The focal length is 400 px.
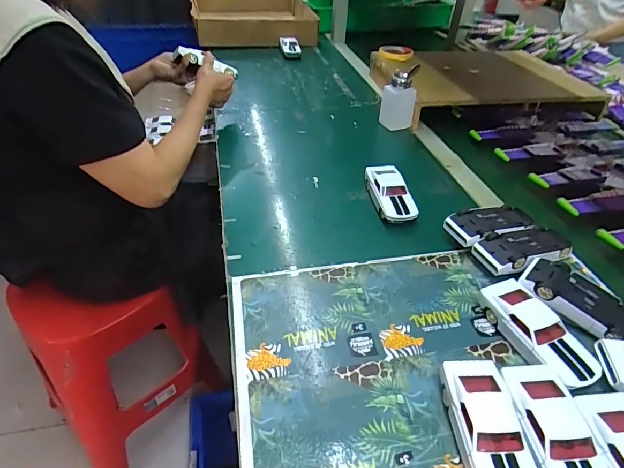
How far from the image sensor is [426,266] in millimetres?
525

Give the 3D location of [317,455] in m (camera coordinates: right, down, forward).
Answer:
(0.005, 0.190, 0.347)

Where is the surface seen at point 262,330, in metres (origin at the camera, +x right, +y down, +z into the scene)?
(-0.055, 0.107, 0.448)

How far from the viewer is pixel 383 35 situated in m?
1.291

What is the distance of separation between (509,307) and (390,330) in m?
0.128

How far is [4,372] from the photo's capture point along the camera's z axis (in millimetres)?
1169

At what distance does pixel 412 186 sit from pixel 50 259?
0.671 meters

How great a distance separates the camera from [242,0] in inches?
77.06

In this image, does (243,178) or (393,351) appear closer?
(393,351)

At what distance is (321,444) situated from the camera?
354 millimetres

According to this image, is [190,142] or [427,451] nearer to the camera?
[427,451]

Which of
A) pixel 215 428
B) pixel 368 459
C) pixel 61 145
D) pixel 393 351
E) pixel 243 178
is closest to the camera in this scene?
pixel 368 459

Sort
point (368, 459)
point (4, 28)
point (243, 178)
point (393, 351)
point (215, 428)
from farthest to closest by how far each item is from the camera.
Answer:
1. point (215, 428)
2. point (243, 178)
3. point (4, 28)
4. point (393, 351)
5. point (368, 459)

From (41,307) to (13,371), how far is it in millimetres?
578

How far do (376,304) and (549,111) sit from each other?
602 millimetres

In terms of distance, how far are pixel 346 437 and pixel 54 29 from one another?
0.589 m

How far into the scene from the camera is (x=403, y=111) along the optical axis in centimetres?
79.5

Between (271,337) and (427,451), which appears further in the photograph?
(271,337)

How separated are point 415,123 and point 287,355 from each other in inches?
22.67

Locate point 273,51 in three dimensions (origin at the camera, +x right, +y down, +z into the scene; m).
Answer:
(-0.121, -0.572, 1.265)

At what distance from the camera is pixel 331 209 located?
619 millimetres

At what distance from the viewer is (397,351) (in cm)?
42.6

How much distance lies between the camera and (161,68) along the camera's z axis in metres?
0.847
